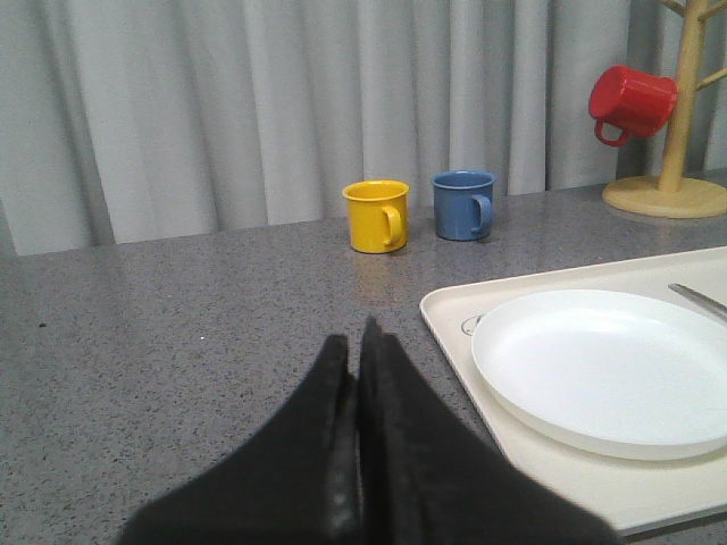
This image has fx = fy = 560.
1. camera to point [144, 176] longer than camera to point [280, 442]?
yep
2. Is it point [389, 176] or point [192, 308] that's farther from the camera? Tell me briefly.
That's point [389, 176].
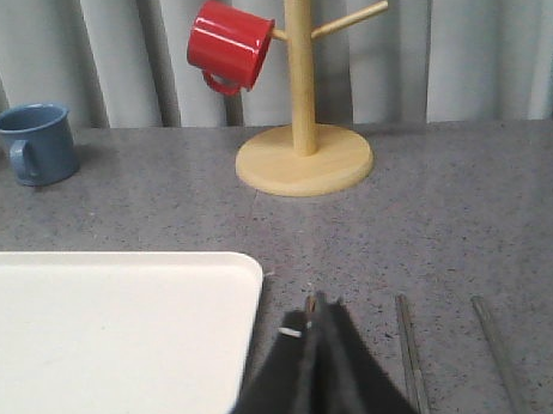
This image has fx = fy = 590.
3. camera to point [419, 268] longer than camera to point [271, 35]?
nope
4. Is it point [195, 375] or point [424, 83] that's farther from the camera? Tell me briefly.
That's point [424, 83].
